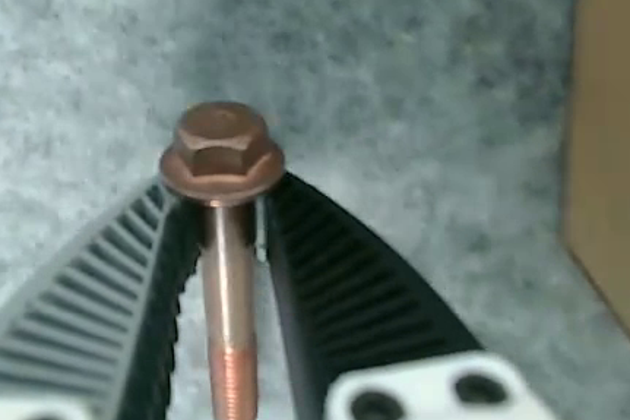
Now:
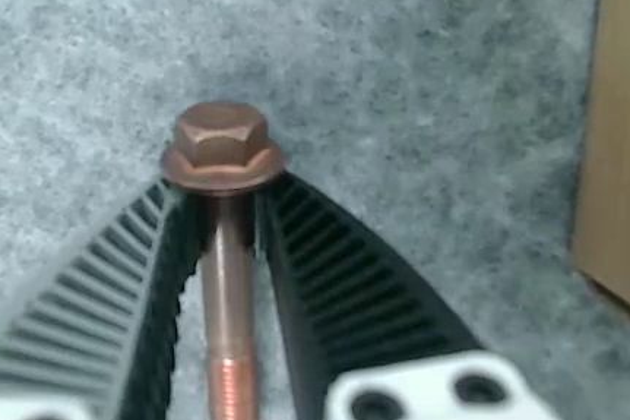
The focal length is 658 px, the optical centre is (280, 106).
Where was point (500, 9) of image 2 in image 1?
[469, 1]
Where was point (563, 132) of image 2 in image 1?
[547, 113]
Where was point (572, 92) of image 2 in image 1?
[554, 75]
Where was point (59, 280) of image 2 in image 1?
on the gripper
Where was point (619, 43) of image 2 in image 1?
[595, 40]
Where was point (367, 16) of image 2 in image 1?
[327, 32]
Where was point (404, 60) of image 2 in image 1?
[372, 70]
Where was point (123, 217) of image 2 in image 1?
on the gripper
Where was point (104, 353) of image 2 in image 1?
on the gripper
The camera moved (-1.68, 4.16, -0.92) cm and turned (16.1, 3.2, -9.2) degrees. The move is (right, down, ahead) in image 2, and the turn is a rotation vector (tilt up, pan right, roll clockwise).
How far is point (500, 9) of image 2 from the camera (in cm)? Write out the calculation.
Same point in image 1: (469, 1)
Lens distortion: small
With the camera's turn undone = (469, 1) rotated by (-16.1, -3.2, 9.2) degrees = (429, 215)
Parallax in y = 215 − 9 = 206 px
Pixels from centre = 215 − 106 = 109 px
Depth = (focal length × move down − pixels from centre × move ahead) / parallax = (658 × 4.16 − 109 × (-0.92)) / 206 = (2737.28 − (-100.28)) / 206 = 2837.56 / 206 = 13.8 cm
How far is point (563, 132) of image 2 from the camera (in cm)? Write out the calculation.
Same point in image 1: (547, 113)
Lens distortion: small
With the camera's turn undone = (547, 113) rotated by (-16.1, -3.2, 9.2) degrees = (498, 343)
Parallax in y = 343 − 132 = 211 px
Pixels from centre = 343 − 106 = 237 px
Depth = (focal length × move down − pixels from centre × move ahead) / parallax = (658 × 4.16 − 237 × (-0.92)) / 211 = (2737.28 − (-218.04)) / 211 = 2955.32 / 211 = 14.0 cm
